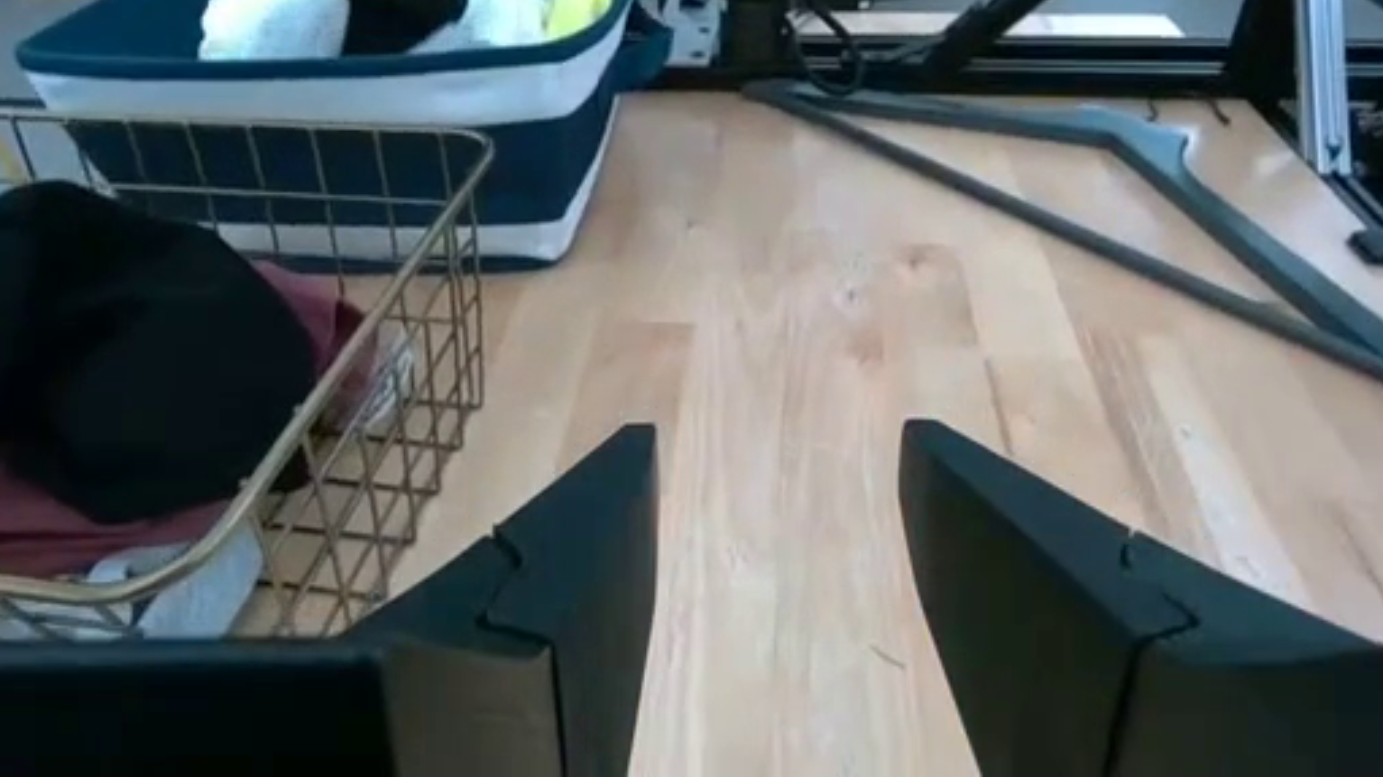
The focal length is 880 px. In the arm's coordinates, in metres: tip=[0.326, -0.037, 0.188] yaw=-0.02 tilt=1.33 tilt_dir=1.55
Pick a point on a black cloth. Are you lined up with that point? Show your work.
Black cloth: pixel (55, 331)
Where the gripper would land if it went straight down: below the picture
Gap right in the picture ~ -0.216 m
Gap up in the picture ~ 0.145 m
Picture right, in the arm's axes = (cos(yaw), sin(yaw)) = (cos(-0.02), sin(-0.02)) = (1.000, -0.020)
Picture up, in the arm's axes = (-sin(yaw), cos(yaw)) = (0.020, 1.000)
Move = gap right * picture right + gap up * picture up = -0.216 * (1.000, -0.020) + 0.145 * (0.020, 1.000) = (-0.213, 0.149) m
New position = tip + move = (0.326, -0.037) + (-0.213, 0.149) = (0.113, 0.112) m
Length of the move = sqrt((-0.213)**2 + 0.149**2) = 0.260 m
Lined up (within 0.02 m)? 0.260 >= 0.02, so no
